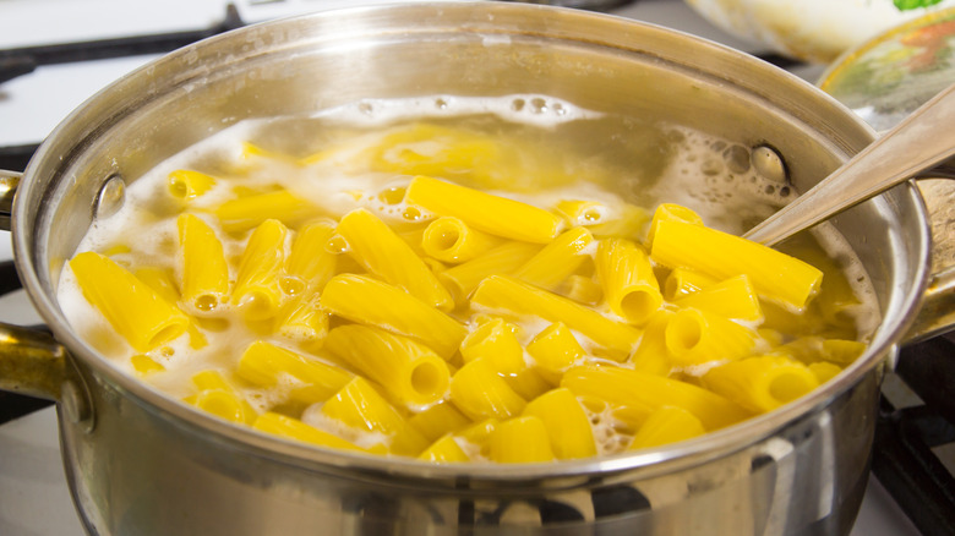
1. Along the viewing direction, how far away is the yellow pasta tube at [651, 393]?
roughly 29.1 cm
